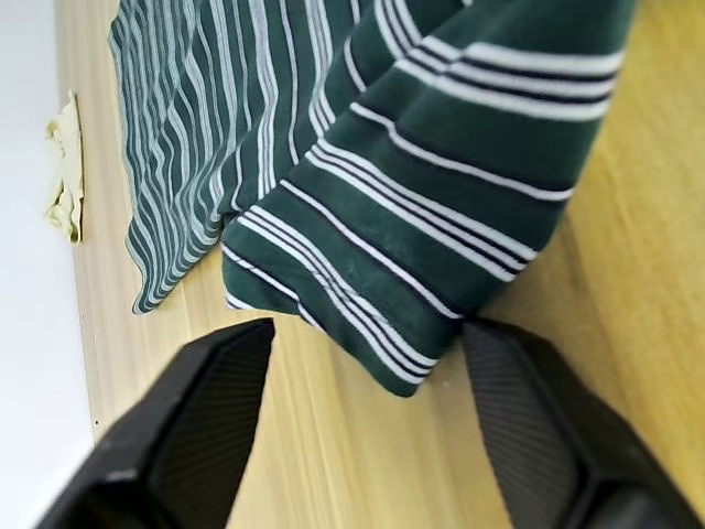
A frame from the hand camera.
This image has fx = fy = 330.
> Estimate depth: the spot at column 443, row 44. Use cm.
About 8 centimetres.
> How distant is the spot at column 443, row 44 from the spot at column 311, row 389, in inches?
About 5 inches.
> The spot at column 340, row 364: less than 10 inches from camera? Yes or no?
Yes.
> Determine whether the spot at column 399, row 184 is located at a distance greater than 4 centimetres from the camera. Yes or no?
Yes.
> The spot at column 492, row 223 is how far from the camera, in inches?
About 3 inches.
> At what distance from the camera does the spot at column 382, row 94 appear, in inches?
About 4 inches.
